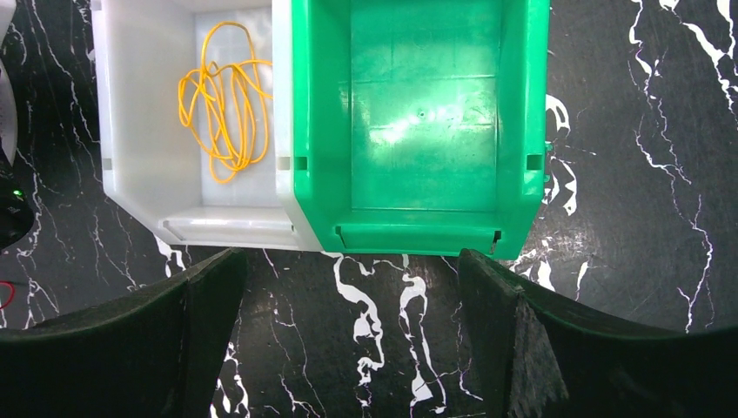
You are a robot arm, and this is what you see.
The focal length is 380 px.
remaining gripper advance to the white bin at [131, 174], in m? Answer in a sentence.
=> In the pointing direction, the distance still to close between the jaws and the white bin at [131, 174] is 0.084 metres.
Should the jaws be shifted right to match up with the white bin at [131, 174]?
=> No
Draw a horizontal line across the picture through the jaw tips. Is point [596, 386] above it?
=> No.
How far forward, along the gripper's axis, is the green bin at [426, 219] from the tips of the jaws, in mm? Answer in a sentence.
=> The forward offset of the green bin at [426, 219] from the gripper's fingertips along the approach axis is 64 millimetres.
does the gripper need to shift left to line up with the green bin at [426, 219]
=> No
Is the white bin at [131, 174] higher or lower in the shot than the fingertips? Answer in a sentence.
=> In the shot, the white bin at [131, 174] appears higher than the fingertips.
